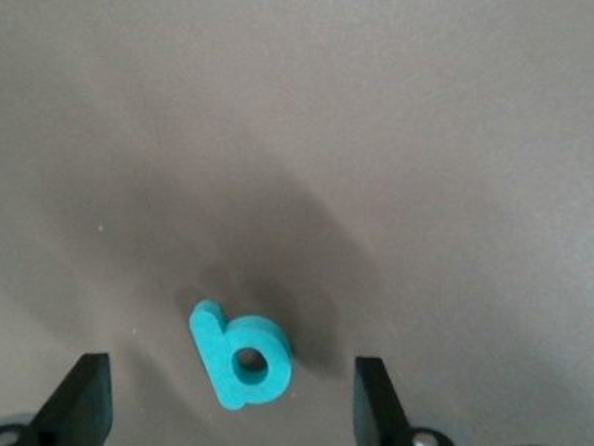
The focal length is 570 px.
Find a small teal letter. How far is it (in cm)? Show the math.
Pixel: (238, 385)
Edges: (205, 363), (282, 332)
Span in pixels = sqrt((282 - 205)**2 + (363 - 332)**2) = 83 px
Real span ~ 2.4 cm
Distance from the camera = focal length * real span / span in pixels = 570 * 2.4 / 83 = 16.5 cm
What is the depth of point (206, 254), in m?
0.166
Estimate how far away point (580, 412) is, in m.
0.163
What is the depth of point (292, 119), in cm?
15.7
